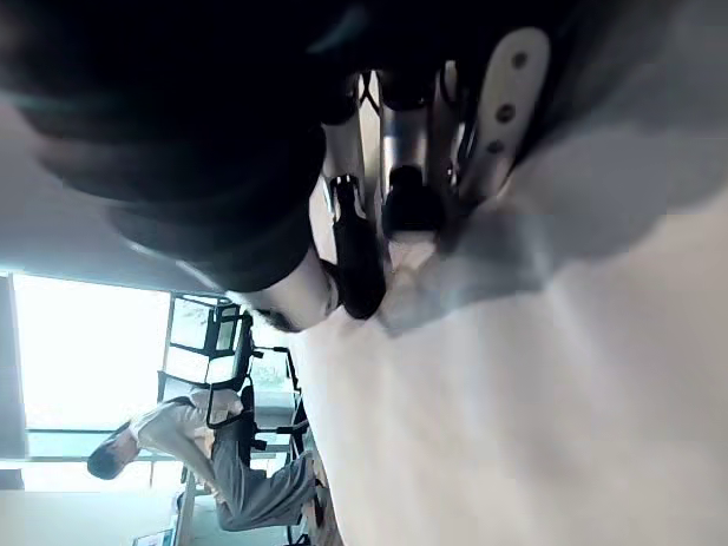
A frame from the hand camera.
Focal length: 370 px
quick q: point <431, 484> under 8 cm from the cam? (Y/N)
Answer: N
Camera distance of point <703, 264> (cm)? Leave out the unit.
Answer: 6.6
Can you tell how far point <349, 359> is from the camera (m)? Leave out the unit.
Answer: 0.162
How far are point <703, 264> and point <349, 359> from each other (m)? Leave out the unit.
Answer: 0.122
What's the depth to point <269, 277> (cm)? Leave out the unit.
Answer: 9.4
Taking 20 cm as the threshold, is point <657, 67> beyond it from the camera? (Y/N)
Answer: N
